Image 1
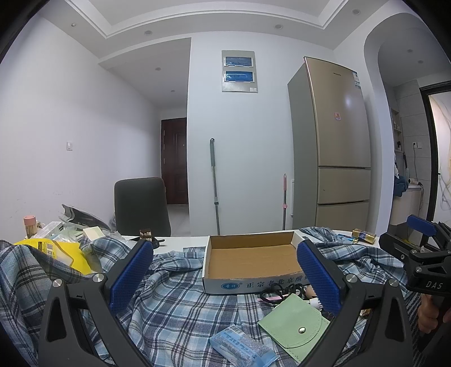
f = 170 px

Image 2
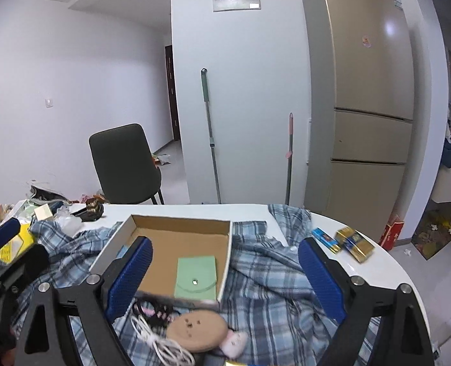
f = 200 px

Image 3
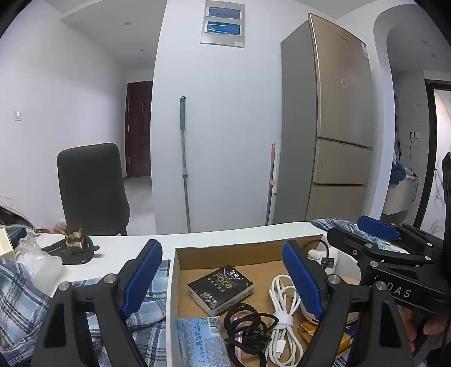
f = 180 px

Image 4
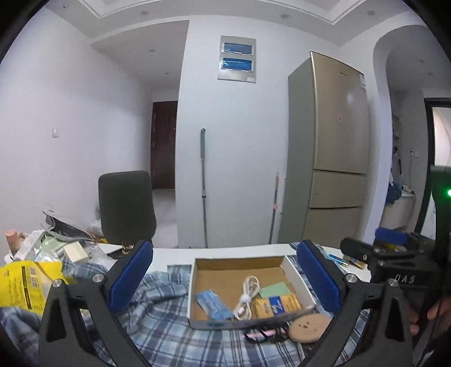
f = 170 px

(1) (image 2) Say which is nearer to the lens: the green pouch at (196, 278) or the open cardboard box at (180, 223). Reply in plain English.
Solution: The nearer to the camera, of the green pouch at (196, 278) and the open cardboard box at (180, 223), is the green pouch.
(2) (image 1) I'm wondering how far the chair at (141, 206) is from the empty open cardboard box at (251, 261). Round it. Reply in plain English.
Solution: The straight-line distance between the empty open cardboard box at (251, 261) and the chair at (141, 206) is 35 in.
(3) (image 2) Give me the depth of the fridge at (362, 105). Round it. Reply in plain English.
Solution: The distance from the camera to the fridge at (362, 105) comes out to 28 in.
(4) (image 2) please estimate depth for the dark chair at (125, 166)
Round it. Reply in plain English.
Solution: From the look of it, the dark chair at (125, 166) is 43 in from the camera.
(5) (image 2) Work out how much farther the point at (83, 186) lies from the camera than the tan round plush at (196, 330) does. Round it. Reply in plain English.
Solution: Measured from the camera, the point at (83, 186) sits behind the tan round plush at (196, 330) by 63 in.
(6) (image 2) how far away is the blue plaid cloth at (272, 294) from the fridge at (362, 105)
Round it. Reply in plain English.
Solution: The distance of the fridge at (362, 105) from the blue plaid cloth at (272, 294) is about 35 in.
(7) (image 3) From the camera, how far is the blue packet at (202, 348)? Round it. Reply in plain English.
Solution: The depth of the blue packet at (202, 348) is 4 in.
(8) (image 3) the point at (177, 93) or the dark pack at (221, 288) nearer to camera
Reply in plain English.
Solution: In the depth comparison of the point at (177, 93) and the dark pack at (221, 288), the closer one is the dark pack at (221, 288).
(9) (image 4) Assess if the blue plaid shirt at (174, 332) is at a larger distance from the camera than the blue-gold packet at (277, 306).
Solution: no
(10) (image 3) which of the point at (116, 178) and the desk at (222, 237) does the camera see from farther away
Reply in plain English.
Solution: Of the point at (116, 178) and the desk at (222, 237), the more distant from the viewpoint is the point at (116, 178).
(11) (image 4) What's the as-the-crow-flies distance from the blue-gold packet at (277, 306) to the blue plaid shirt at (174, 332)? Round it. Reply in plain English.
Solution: Measured point to point, the blue-gold packet at (277, 306) and the blue plaid shirt at (174, 332) are 8 in apart.
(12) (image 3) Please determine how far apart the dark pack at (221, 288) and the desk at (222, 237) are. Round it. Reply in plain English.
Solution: The dark pack at (221, 288) and the desk at (222, 237) are 7 in apart.
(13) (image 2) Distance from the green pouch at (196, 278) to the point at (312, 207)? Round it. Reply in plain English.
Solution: The straight-line distance between the point at (312, 207) and the green pouch at (196, 278) is 44 in.
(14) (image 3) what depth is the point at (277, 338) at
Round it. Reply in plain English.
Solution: From the lens, the point at (277, 338) is about 5 in away.
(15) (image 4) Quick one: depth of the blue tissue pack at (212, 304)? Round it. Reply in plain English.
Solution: From where the picture was taken, the blue tissue pack at (212, 304) is about 11 in away.
